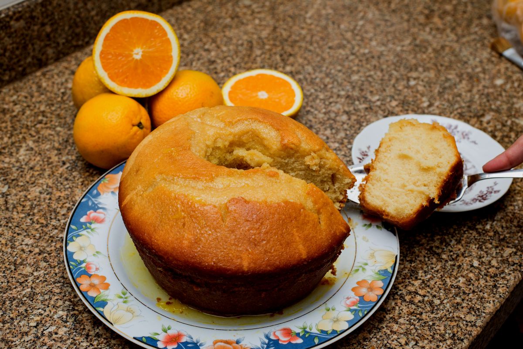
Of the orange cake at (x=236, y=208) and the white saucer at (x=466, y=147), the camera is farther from the white saucer.
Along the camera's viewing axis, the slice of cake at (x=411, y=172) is 0.677 metres out.
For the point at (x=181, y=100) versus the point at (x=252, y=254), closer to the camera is the point at (x=252, y=254).
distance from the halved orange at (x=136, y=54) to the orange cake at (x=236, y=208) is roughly 0.235 metres
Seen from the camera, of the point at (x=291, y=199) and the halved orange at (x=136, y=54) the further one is the halved orange at (x=136, y=54).
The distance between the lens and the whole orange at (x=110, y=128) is 0.687 metres.
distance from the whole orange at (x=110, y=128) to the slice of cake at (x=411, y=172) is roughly 0.285 metres
